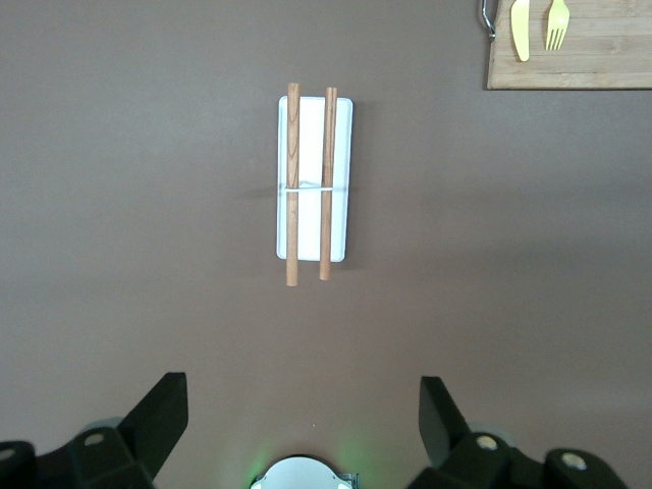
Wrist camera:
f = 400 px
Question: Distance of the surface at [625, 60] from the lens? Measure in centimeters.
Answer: 53.0 centimeters

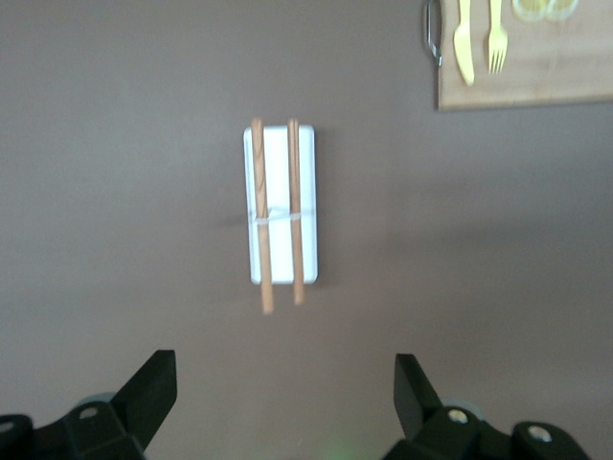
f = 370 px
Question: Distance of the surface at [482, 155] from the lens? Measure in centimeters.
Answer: 57.0 centimeters

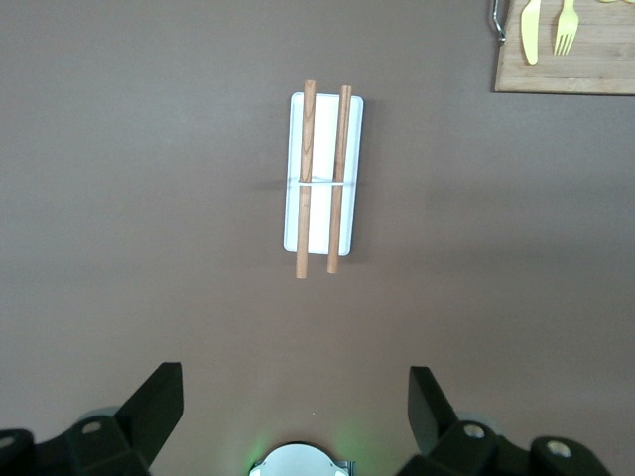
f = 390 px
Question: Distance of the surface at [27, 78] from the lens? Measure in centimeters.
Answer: 57.6 centimeters

